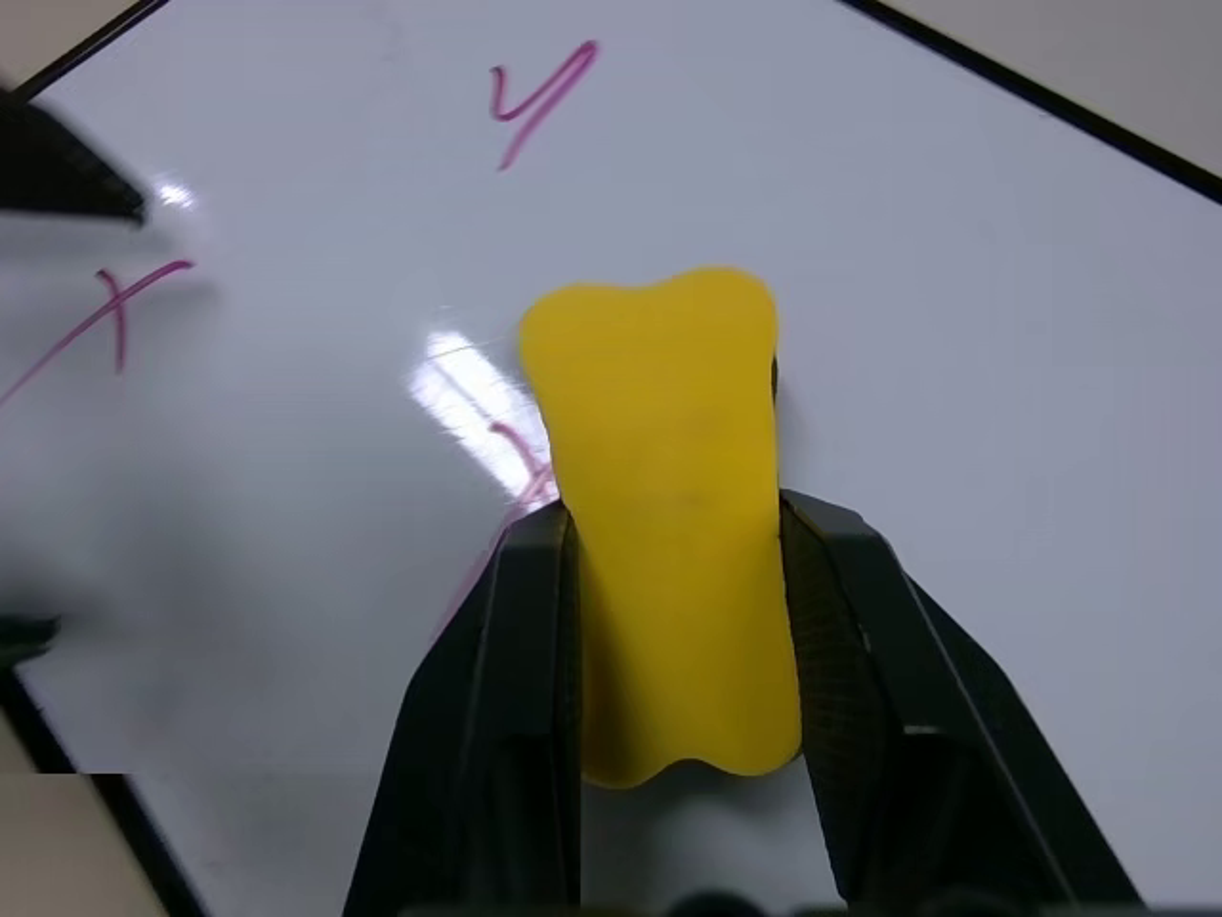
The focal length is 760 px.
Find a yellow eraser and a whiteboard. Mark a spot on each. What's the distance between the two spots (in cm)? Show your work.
Yellow eraser: pixel (652, 377), depth ≈ 10.0 cm
Whiteboard: pixel (256, 514), depth ≈ 12.0 cm
Difference in the image plane ≈ 6.5 cm
Depth difference = 12.0 - 10.0 = 2.0 cm
Straight-line distance = √(difference in the image plane² + depth difference²) = √(6.5² + 2.0²) = 6.8 cm
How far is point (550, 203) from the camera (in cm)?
13.8
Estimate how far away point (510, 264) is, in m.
0.134
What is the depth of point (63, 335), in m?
0.136
